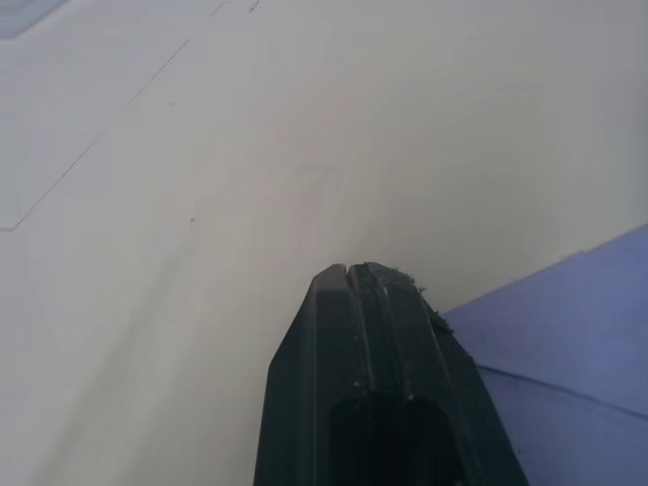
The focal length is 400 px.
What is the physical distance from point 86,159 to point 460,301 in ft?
0.708

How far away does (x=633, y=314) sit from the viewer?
0.094 m

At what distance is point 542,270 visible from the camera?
106mm

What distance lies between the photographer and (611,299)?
0.098 metres

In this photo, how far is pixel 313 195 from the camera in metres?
0.148

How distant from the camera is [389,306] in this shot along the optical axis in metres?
0.068

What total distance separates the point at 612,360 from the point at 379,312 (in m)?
0.063

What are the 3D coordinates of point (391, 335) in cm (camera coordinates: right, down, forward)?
(1.1, 1.5, 6.3)

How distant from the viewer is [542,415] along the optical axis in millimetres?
87

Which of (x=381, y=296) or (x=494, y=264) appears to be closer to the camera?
(x=381, y=296)

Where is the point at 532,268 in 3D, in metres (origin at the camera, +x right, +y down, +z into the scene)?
(0.057, 0.007, 0.108)

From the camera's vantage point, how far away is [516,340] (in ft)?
0.318

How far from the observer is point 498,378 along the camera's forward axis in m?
0.093

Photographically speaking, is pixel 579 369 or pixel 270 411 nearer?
pixel 270 411

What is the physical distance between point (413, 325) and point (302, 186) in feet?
0.320

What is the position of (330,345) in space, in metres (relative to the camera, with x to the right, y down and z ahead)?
(0.001, 0.016, 0.061)

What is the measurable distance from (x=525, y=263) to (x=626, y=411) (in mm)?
41

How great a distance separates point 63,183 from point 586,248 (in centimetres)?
24.2

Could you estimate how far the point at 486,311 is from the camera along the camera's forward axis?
0.103 m
